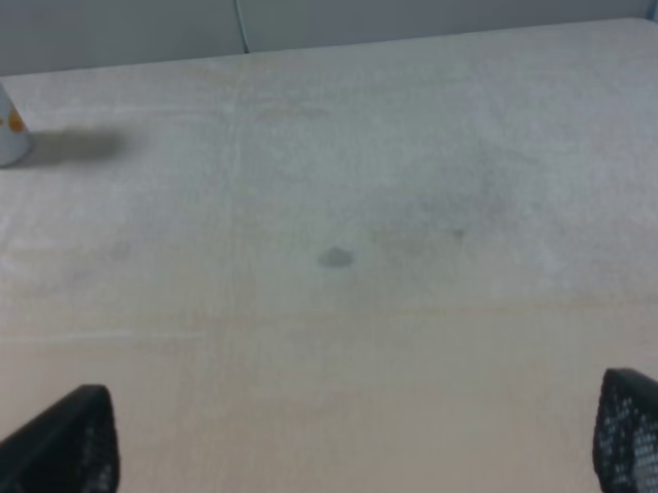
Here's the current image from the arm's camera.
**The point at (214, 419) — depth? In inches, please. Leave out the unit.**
15.7

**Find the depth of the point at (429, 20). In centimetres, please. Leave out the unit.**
70.2

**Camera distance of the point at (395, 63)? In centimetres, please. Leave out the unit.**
67.5

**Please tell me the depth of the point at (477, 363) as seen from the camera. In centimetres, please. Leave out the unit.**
41.9

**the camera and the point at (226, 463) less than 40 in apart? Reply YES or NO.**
YES

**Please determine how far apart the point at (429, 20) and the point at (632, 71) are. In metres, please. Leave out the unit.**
0.219

